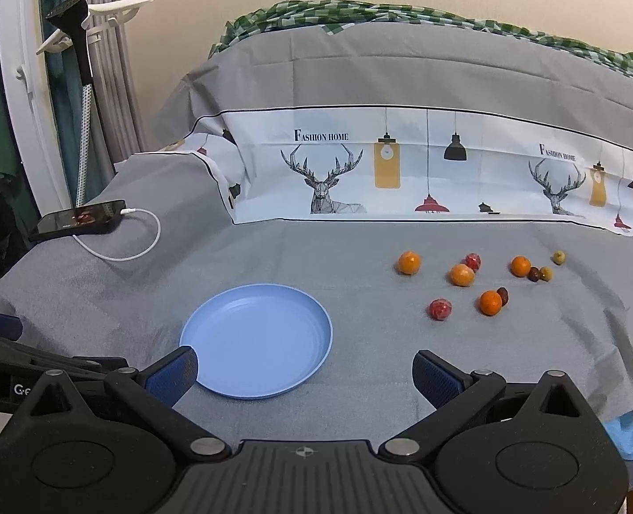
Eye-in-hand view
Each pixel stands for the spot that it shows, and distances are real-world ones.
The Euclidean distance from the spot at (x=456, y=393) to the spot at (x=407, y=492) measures five centimetres.
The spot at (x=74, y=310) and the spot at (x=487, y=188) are eighty-five centimetres apart.
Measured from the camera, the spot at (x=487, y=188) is seventy-three centimetres away.
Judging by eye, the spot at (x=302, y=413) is thirty-four centimetres from the camera.
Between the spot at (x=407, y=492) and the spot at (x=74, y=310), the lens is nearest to the spot at (x=407, y=492).
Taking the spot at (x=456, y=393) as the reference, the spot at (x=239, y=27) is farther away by sixty-eight centimetres.
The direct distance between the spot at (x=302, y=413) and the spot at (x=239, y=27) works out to ninety-seven centimetres.
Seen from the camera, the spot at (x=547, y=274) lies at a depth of forty-nine centimetres.
